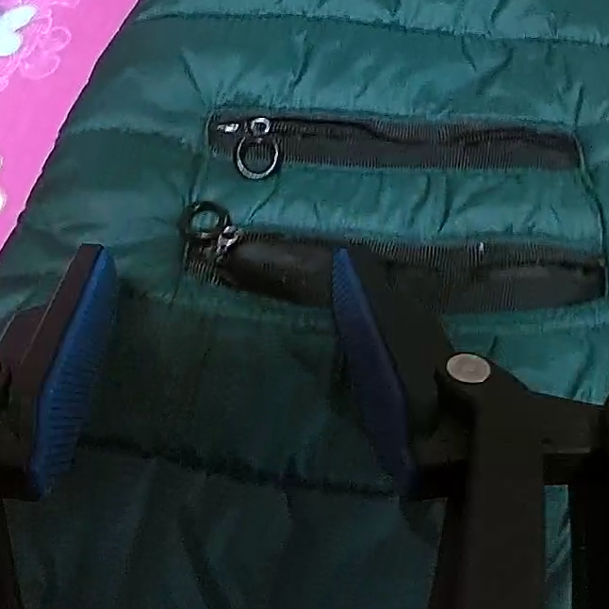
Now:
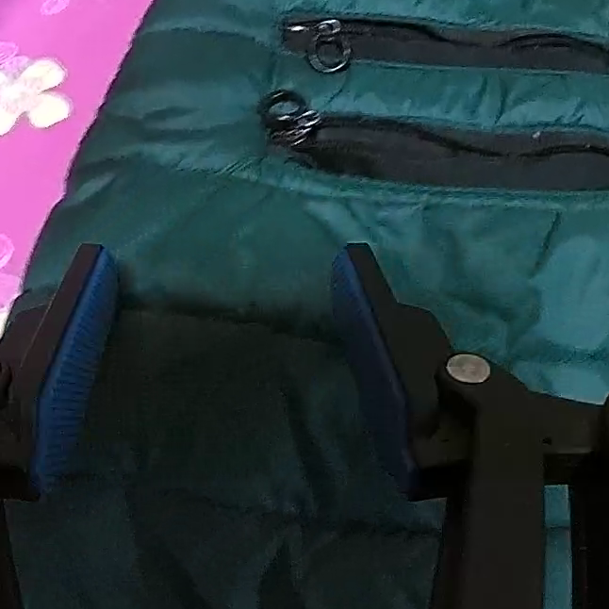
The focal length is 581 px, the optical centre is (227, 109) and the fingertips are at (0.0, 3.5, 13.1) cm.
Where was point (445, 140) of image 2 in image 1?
[378, 257]
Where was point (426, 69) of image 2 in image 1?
[364, 172]
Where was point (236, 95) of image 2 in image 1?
[155, 206]
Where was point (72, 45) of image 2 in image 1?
[9, 131]
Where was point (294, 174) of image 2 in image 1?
[212, 295]
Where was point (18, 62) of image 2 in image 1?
out of view
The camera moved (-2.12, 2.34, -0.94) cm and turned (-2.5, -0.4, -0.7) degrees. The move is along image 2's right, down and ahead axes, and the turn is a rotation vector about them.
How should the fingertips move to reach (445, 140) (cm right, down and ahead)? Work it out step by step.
In image 1: (378, 257)
Lens distortion: small
Without the rotation = (378, 257) rotated by (2.5, 0.4, 0.7) degrees = (379, 232)
Shift in y = 232 − 140 = 92 px
Pixels from centre = 232 − 109 = 123 px
Depth = (focal length × move down − pixels from centre × move ahead) / shift = (581 × 2.34 − 123 × (-0.94)) / 92 = (1359.54 − (-115.62)) / 92 = 1475.16 / 92 = 16.0 cm
Right of the camera ≈ 6.4 cm
Down from the camera ≈ 0.9 cm
From the fingertips = (right, down, depth) − fingertips = (6.4, 0.9, 16.0) − (0.0, 3.5, 13.1) = (6.4, -2.6, 2.9) cm
Would closing now pinch that exact spot? no
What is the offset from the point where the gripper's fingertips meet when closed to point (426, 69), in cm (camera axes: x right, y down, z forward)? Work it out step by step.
In image 1: (364, 172)
Lens distortion: small
Without the rotation = (364, 172) rotated by (2.5, 0.4, 0.7) degrees = (367, 148)
Shift in y = 148 − 69 = 79 px
Pixels from centre = 148 − 109 = 39 px
Depth = (focal length × move down − pixels from centre × move ahead) / shift = (581 × 2.34 − 39 × (-0.94)) / 79 = (1359.54 − (-36.66)) / 79 = 1396.2 / 79 = 17.7 cm
Right of the camera ≈ 6.3 cm
Down from the camera ≈ -1.3 cm
From the fingertips = (right, down, depth) − fingertips = (6.3, -1.3, 17.7) − (0.0, 3.5, 13.1) = (6.3, -4.8, 4.6) cm
Would closing now pinch that exact spot? no
